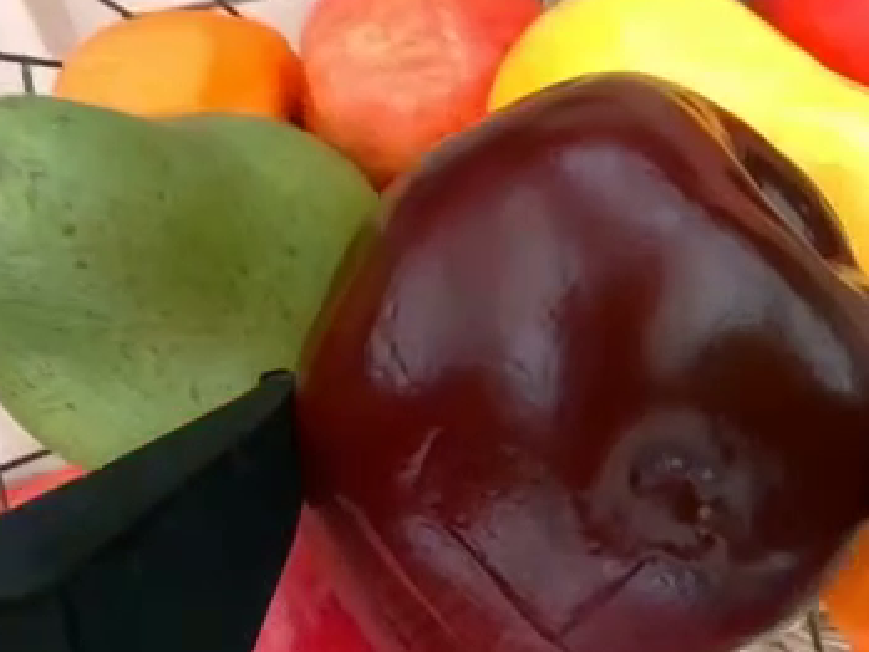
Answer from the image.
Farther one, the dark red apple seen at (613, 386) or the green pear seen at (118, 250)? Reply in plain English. It would be the green pear.
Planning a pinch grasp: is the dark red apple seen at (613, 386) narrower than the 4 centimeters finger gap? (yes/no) No.
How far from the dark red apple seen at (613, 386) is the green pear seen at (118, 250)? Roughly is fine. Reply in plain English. I'd say 8 centimeters.
